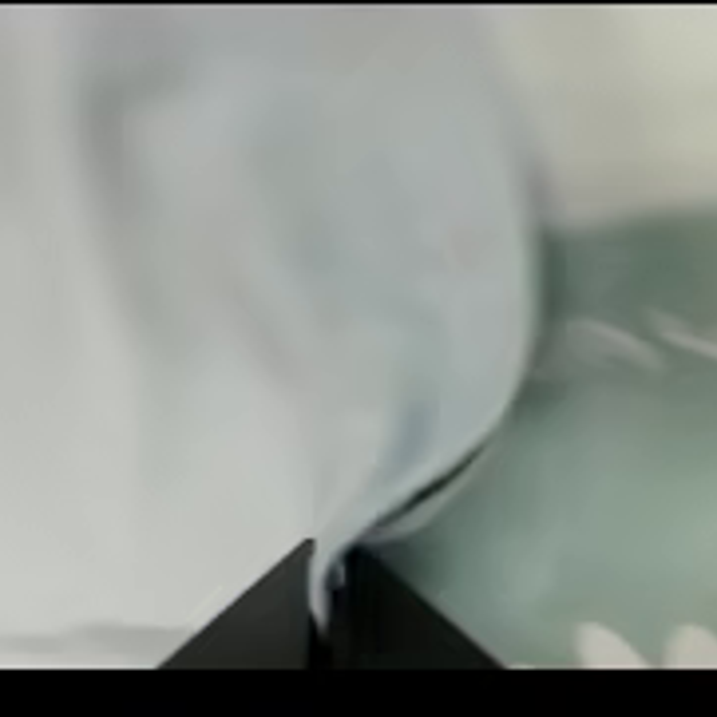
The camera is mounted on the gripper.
[INFO] the point at (398,631) z distance from camera (inches): 5.6
[INFO] the point at (354,608) depth value (inches): 6.3
[INFO] the point at (409,612) distance from viewpoint (inches): 6.0
[INFO] distance camera to the point at (386,612) (inches): 6.0
[INFO] depth at the point at (366,600) (inches): 6.2
